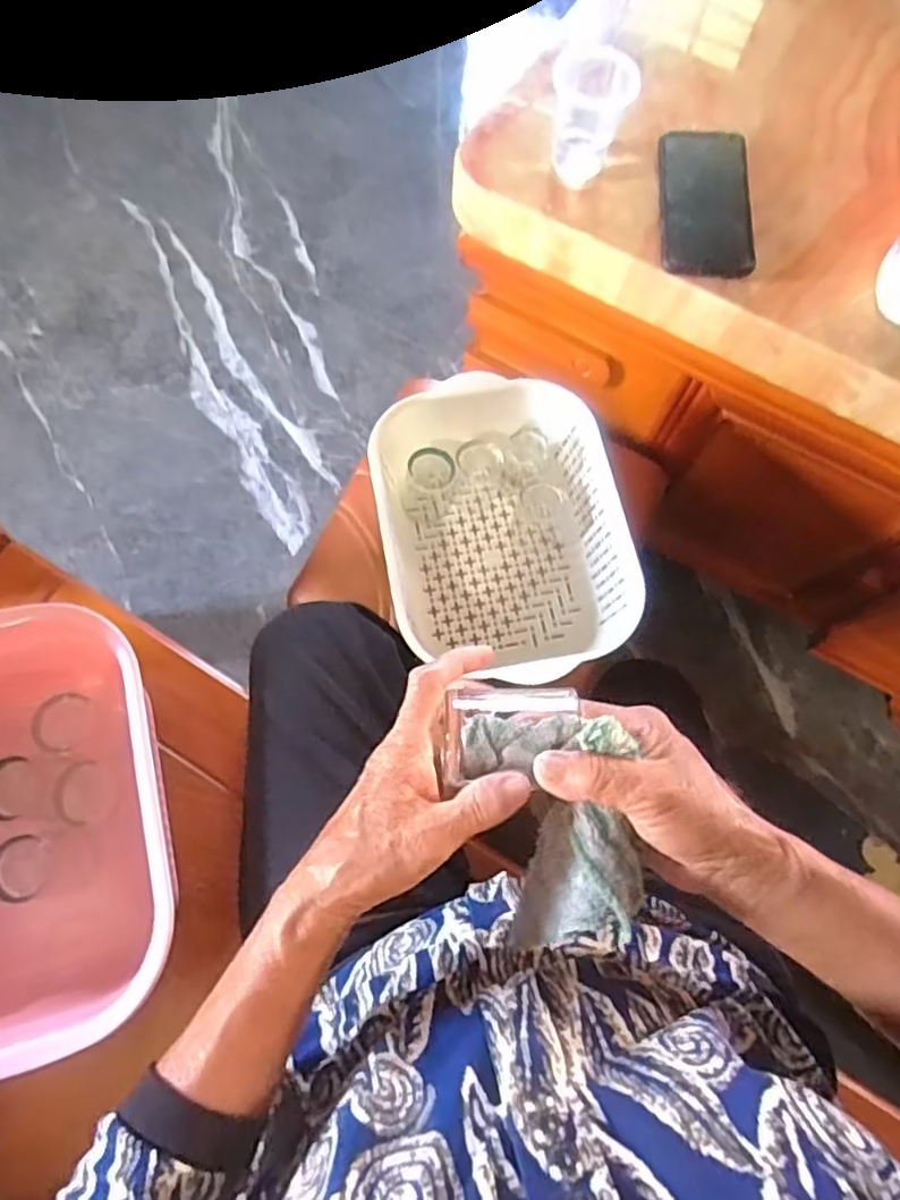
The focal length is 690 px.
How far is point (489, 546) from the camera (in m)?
0.62
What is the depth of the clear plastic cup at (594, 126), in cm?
57.0
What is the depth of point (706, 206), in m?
0.58
